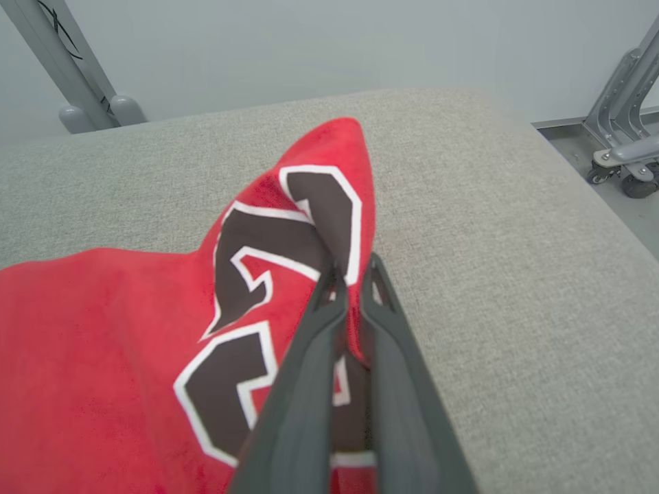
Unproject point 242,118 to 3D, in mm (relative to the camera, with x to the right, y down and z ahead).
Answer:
(-69, -103, 274)

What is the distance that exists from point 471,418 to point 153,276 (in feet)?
0.531

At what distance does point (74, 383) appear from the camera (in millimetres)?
150

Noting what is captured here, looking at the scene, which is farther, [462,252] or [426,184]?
[426,184]

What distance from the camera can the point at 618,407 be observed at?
0.451 feet

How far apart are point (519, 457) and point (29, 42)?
0.673 meters

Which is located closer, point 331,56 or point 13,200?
point 13,200

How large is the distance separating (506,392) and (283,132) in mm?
221

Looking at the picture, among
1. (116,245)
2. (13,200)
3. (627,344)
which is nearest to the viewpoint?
(627,344)

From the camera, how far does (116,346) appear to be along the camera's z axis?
0.515 ft

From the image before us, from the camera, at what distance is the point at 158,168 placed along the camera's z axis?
23.8 centimetres

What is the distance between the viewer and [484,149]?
0.776 feet

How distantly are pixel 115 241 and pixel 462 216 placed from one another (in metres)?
0.203

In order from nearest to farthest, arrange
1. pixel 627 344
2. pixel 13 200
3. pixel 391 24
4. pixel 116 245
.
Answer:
pixel 627 344
pixel 116 245
pixel 13 200
pixel 391 24

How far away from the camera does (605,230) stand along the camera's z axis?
0.190m

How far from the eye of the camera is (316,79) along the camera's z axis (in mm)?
567

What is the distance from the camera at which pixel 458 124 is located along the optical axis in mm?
257

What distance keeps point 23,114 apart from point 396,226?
2.033 ft

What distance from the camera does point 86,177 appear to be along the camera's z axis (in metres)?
0.238

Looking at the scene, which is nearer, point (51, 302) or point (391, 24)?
point (51, 302)

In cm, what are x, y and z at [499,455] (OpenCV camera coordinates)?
(7.0, 8.6, 13.2)

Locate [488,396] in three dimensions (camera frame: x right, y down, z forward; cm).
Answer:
(7.1, 6.7, 14.5)

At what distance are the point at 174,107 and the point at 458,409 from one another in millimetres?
604
